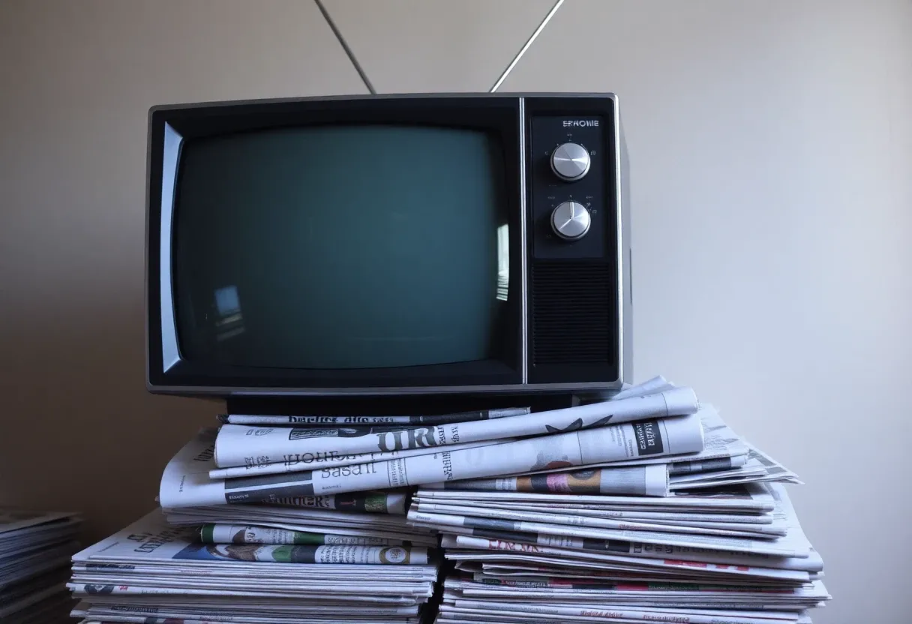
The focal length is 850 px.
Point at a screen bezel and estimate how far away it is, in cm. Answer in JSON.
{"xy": [311, 116], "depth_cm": 73.0}
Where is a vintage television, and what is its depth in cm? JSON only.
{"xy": [388, 247], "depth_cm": 72.5}
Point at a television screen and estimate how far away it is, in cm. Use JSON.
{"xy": [339, 248], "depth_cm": 72.8}
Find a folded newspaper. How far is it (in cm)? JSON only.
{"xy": [429, 467], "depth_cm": 67.3}
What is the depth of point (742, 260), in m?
0.958
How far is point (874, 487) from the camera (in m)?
0.920
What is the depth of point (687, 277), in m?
0.967
